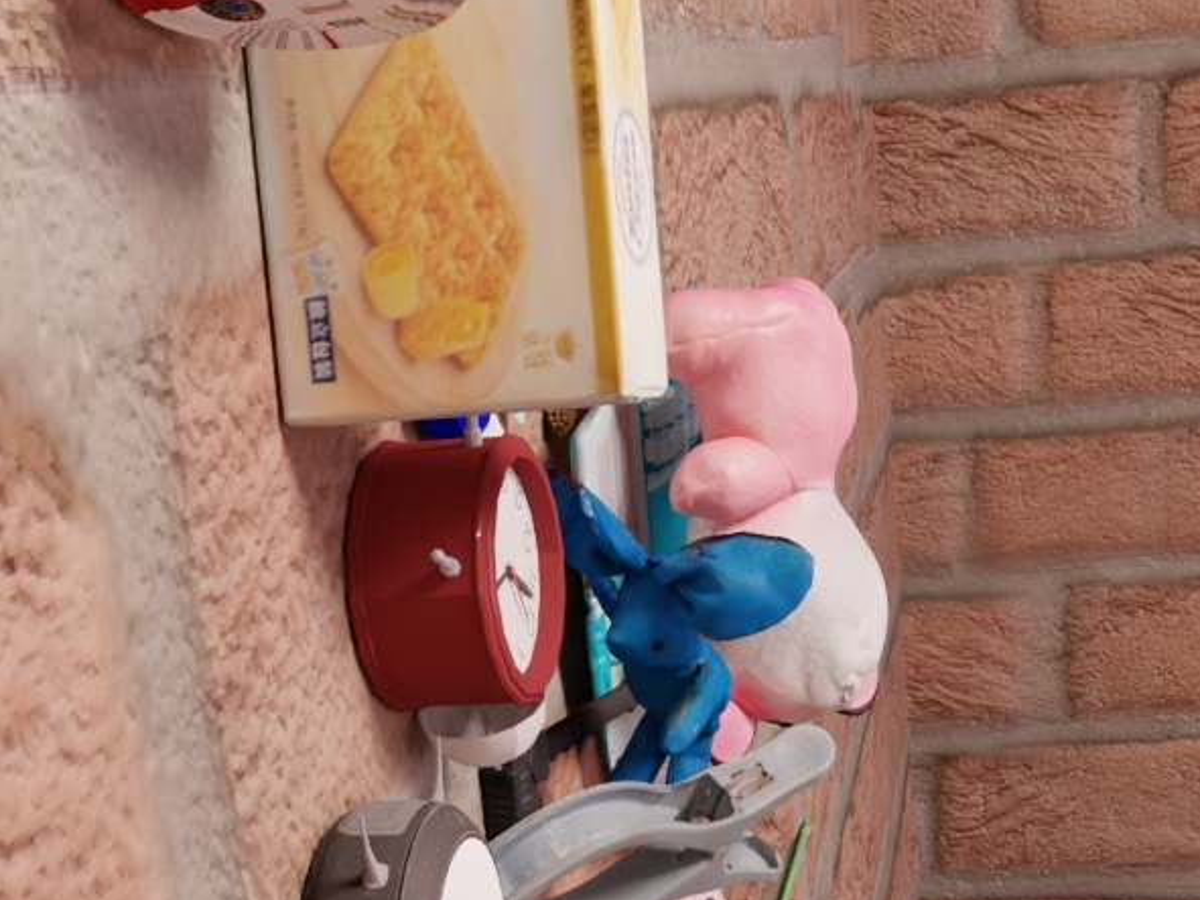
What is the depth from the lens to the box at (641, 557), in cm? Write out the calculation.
Edges: (637, 405), (685, 780)
Actual size across the line of sight: about 18.3 cm
Apparent size = sqrt((685 - 637)^2 + (780 - 405)^2) = 378 px
Focal length: about 1860 px
Distance from the camera = focal length * actual size / apparent size = 1860 * 18.3 / 378 = 90.0 cm
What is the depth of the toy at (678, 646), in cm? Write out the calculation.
Edges: (609, 509), (611, 778)
Actual size across the line of sight: about 10.4 cm
Apparent size = sqrt((611 - 609)^2 + (778 - 509)^2) = 269 px
Distance from the camera = focal length * actual size / apparent size = 1860 * 10.4 / 269 = 71.9 cm
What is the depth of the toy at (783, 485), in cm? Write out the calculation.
Edges: (740, 287), (804, 722)
Actual size across the line of sight: about 20.0 cm
Apparent size = sqrt((804 - 740)^2 + (722 - 287)^2) = 440 px
Distance from the camera = focal length * actual size / apparent size = 1860 * 20.0 / 440 = 84.5 cm
